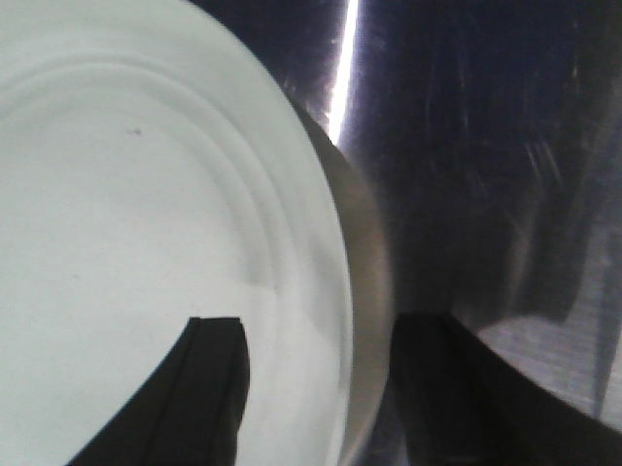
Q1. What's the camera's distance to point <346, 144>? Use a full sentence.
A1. Along the camera's viewing axis, point <346, 144> is 15 cm out.

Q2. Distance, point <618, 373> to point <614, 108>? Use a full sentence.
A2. Measured point to point, point <618, 373> and point <614, 108> are 7 cm apart.

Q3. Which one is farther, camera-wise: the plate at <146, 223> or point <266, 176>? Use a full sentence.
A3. When the plate at <146, 223> and point <266, 176> are compared by camera distance, the farther is the plate at <146, 223>.

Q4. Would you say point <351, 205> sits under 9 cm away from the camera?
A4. no

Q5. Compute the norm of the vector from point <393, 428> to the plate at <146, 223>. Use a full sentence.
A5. The straight-line distance between point <393, 428> and the plate at <146, 223> is 10 cm.

